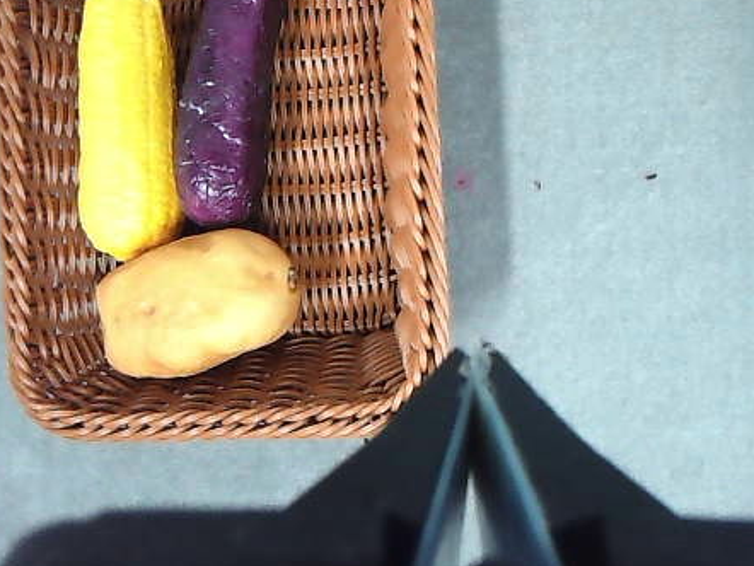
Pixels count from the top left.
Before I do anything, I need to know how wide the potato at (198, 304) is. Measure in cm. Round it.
6 centimetres
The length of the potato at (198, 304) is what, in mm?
85 millimetres
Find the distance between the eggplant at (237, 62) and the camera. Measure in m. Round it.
0.33 metres
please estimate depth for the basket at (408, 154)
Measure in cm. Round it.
30 centimetres
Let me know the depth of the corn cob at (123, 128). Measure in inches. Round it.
13 inches
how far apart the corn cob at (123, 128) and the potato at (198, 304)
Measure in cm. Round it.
8 centimetres
